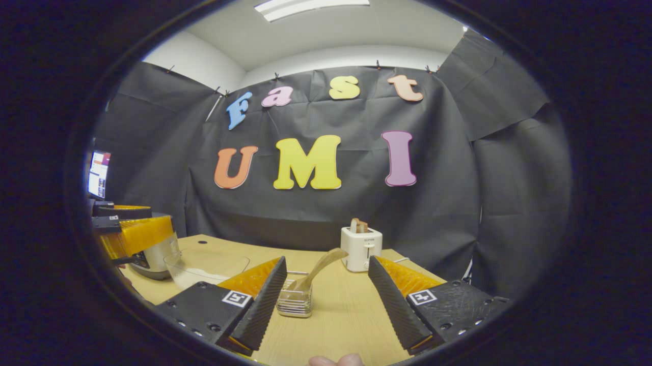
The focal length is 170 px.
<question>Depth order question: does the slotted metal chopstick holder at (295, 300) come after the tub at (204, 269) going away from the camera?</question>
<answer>no</answer>
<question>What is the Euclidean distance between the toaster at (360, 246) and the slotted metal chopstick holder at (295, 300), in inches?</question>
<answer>12.4 in</answer>
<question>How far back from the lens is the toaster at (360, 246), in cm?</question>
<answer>52.7 cm</answer>
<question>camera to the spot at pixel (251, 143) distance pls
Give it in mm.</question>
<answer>934 mm</answer>
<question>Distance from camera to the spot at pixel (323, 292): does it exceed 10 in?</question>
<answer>yes</answer>
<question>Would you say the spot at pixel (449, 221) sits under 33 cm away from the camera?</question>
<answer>no</answer>
